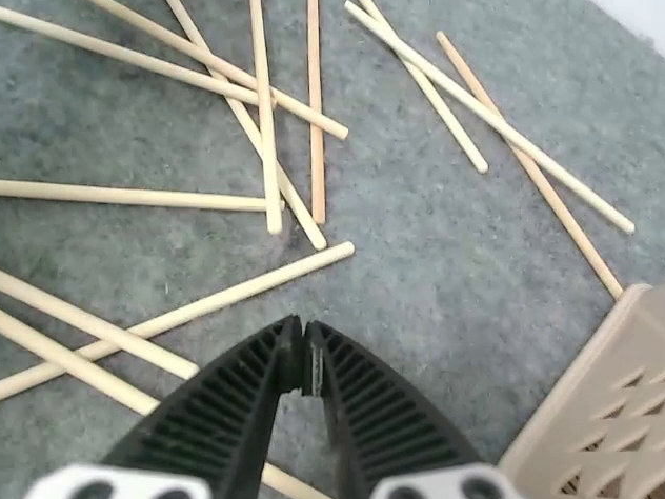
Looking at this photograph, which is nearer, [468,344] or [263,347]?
[263,347]

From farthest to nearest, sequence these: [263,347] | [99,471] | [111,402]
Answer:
[111,402] > [263,347] > [99,471]

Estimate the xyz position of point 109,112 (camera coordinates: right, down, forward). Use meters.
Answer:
(-0.104, -0.064, 0.223)

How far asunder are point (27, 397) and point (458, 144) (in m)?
0.241

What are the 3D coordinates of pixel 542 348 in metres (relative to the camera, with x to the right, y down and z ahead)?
(0.102, 0.048, 0.235)

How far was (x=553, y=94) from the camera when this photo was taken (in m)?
0.316

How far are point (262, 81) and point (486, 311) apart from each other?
0.163m

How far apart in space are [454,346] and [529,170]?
124 mm

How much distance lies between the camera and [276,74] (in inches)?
10.58

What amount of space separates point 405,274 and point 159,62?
160mm

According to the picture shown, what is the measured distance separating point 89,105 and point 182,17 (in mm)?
75

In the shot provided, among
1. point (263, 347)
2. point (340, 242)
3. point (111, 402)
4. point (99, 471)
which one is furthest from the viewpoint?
point (340, 242)

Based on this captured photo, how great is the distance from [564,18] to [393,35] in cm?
14.9

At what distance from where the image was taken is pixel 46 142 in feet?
0.682

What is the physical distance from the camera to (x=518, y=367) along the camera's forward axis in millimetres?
227

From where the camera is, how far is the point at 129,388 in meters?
0.170

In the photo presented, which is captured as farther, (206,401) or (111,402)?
(111,402)

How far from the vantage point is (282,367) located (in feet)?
0.390

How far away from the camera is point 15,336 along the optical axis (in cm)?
16.6

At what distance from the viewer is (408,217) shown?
25.0 cm

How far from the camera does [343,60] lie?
28.6 cm

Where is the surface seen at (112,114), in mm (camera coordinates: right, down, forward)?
(-103, -63, 222)

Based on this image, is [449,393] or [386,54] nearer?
[449,393]
